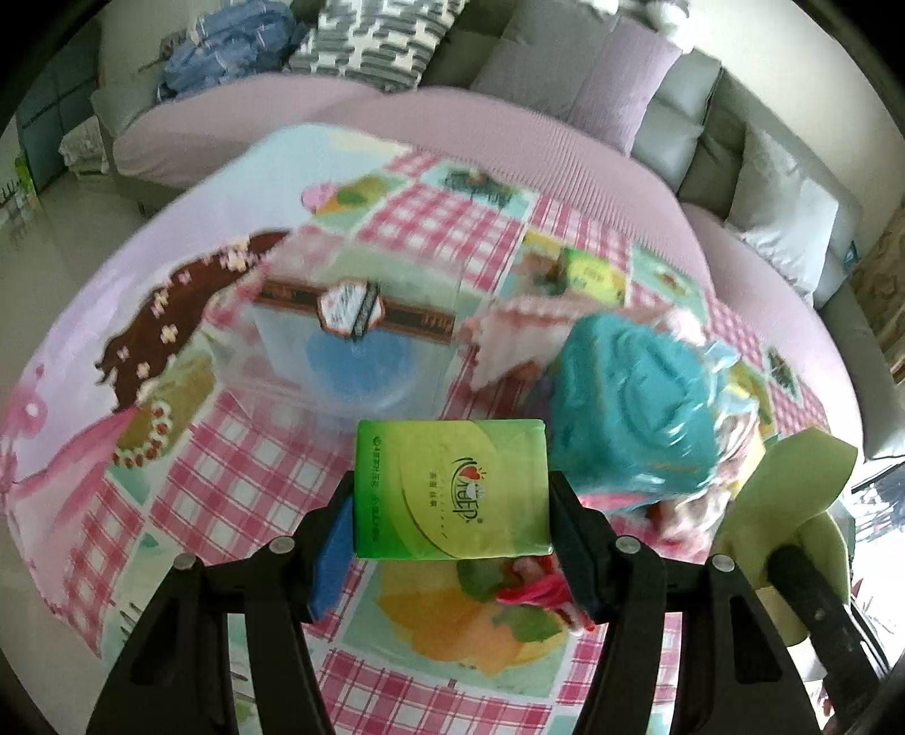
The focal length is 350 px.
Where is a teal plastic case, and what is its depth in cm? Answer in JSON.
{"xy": [628, 396], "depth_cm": 12.0}
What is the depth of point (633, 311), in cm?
18.8
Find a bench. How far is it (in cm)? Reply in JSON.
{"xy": [187, 453], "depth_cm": 15.2}
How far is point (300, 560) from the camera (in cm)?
7.3
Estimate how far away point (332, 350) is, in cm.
13.9
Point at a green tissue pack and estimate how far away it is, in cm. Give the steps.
Position in the image: (453, 489)
Endpoints: (354, 490), (548, 489)
Span in the image = sqrt((548 - 354)^2 + (490 - 489)^2) = 194 px
Actual span ≈ 6.1 cm
Depth = focal length * actual span / span in the image = 350 * 6.1 / 194 = 11.0 cm
